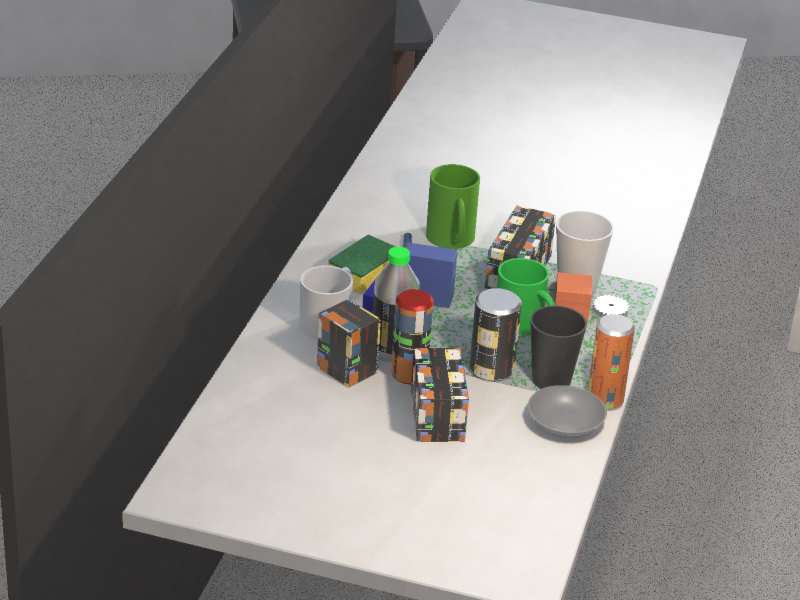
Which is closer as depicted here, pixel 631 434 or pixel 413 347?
pixel 413 347

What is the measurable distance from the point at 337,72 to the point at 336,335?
104.0 cm

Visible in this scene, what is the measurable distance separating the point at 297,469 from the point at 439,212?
61.9cm

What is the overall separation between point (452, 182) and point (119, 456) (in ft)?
2.264

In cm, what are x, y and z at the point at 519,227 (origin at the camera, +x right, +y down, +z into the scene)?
(18.5, -11.2, 296.5)

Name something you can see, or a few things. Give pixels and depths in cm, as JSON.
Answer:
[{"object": "can", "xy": [611, 359], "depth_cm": 266.2}]

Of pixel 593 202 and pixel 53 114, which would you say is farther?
pixel 53 114

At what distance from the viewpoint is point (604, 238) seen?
9.508ft

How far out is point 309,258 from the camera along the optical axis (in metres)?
3.005

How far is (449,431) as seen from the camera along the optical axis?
8.604 ft

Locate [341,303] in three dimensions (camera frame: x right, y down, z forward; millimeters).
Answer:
(-84, 5, 2733)

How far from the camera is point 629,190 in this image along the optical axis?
324.0 cm

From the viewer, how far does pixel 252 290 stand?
132.63 inches

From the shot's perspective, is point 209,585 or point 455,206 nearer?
point 455,206

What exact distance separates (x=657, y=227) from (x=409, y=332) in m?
0.636

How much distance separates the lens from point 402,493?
2.535 m

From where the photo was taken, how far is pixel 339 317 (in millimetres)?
2703

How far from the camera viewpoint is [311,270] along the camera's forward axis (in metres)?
2.829
